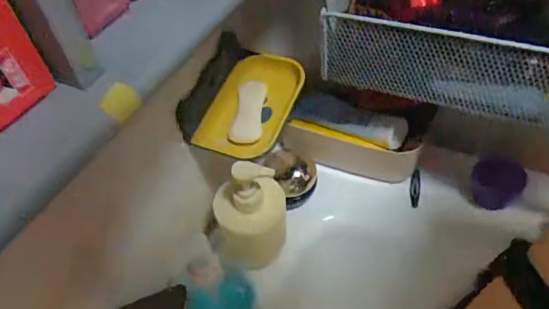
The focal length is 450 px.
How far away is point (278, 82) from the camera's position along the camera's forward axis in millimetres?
497

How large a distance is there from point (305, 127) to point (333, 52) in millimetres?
143

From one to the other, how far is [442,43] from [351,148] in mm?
201

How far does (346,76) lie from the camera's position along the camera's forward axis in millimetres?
497

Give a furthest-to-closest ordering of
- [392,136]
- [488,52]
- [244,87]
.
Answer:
[392,136], [244,87], [488,52]

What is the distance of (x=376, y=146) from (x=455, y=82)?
0.505 feet

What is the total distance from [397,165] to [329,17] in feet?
0.725

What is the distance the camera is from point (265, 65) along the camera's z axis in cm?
50.5

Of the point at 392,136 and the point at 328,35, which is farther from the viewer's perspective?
the point at 392,136

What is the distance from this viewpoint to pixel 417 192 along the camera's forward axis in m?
0.589

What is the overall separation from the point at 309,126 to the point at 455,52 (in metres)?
0.243

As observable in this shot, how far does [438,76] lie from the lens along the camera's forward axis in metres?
0.443

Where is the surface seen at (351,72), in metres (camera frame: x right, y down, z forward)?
(0.084, -0.089, 0.490)

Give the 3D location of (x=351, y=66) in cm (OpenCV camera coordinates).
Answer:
(8.3, -9.4, 48.4)

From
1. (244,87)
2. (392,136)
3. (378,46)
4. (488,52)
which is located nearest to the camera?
(488,52)

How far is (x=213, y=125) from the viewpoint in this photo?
1.620ft

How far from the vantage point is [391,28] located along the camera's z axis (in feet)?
1.396

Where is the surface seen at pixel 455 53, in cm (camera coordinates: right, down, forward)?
(16.6, -9.3, 41.5)

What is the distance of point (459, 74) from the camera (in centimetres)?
43.1

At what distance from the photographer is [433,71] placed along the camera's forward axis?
1.452ft

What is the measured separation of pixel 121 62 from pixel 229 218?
0.194m

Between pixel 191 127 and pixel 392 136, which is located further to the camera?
pixel 392 136
